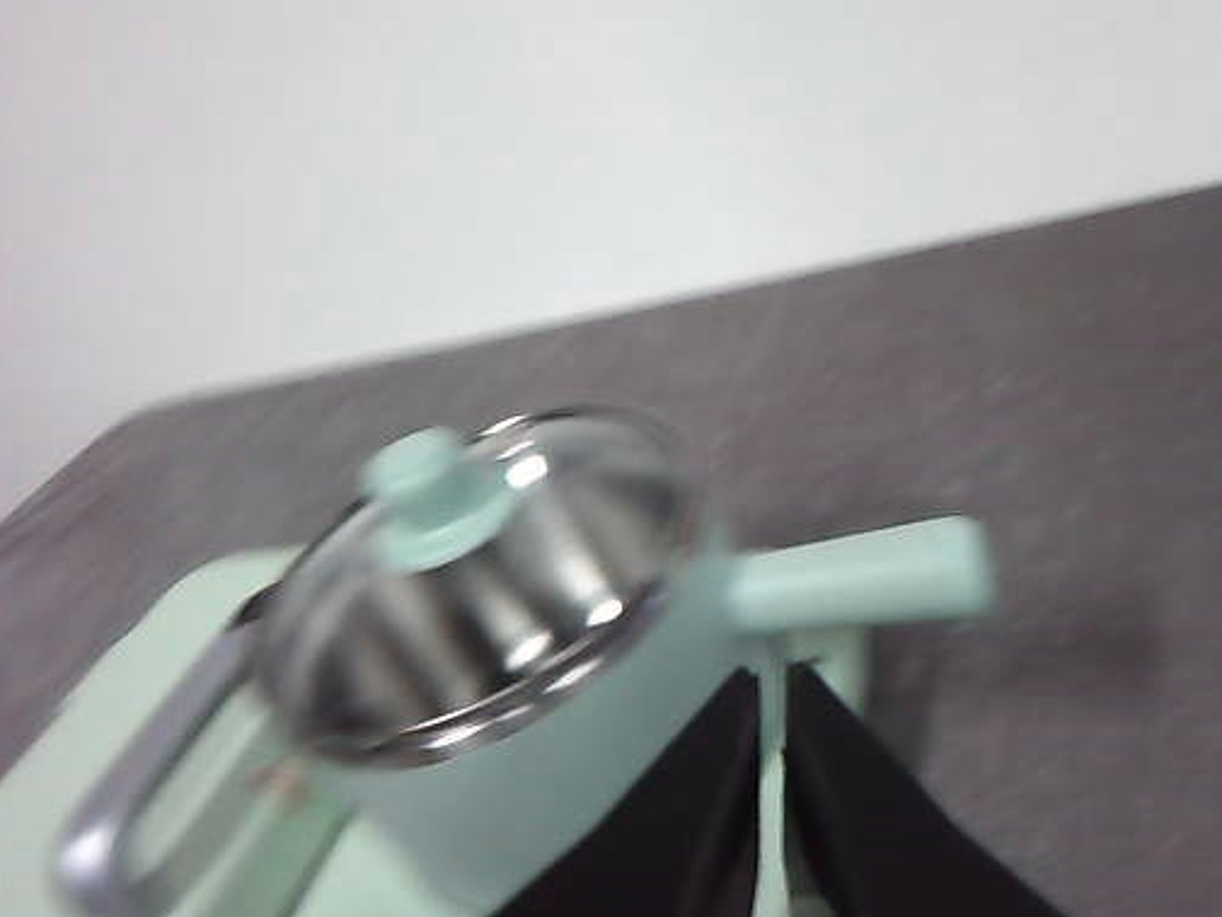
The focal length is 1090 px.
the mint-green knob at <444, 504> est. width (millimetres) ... 38
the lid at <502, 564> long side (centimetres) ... 14.9
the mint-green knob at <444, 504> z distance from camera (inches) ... 13.3
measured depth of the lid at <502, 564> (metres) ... 0.339
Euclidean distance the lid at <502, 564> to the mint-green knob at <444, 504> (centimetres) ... 2.6
